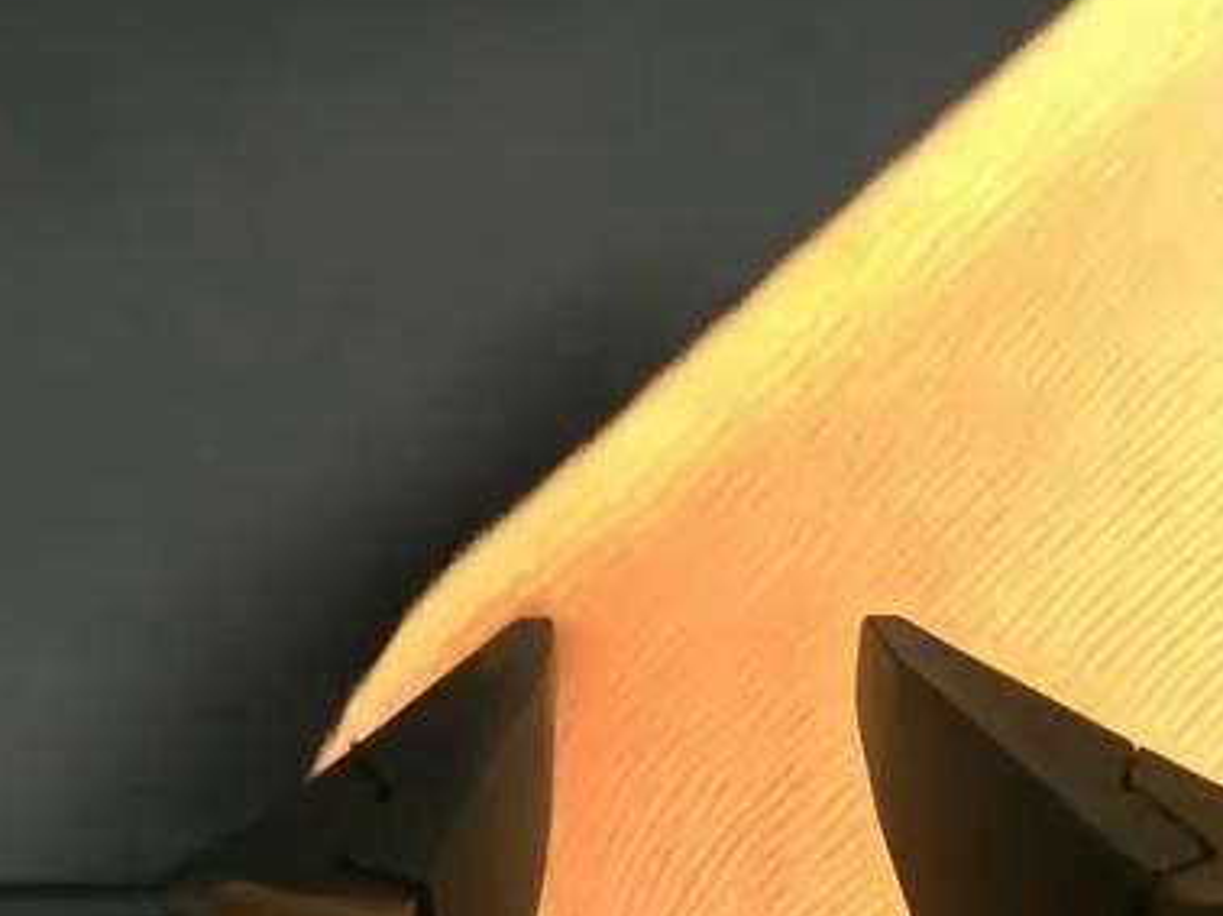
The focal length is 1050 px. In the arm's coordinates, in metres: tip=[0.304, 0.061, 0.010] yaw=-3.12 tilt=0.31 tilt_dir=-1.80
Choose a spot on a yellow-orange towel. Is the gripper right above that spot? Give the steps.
Yellow-orange towel: at (1127, 383)
Where the gripper would land: (693, 647)
Error right in the image ≈ 0.052 m
Error up in the image ≈ 0.031 m
Image right, in the arm's axes = (cos(yaw), sin(yaw)) = (cos(-3.12), sin(-3.12)) = (-1.000, -0.022)
Image up, in the arm's axes = (-sin(yaw), cos(yaw)) = (0.022, -1.000)
Move = error right × image right + error up × image up = 0.052 × (-1.000, -0.022) + 0.031 × (0.022, -1.000) = (-0.051, -0.032) m
Goal = tip + move = (0.304, 0.061) + (-0.051, -0.032) = (0.253, 0.029) m
Distance to move = √((-0.051)² + (-0.032)²) = 0.060 m
Lined up (within 0.02 m)? 0.060 ≥ 0.02, so no
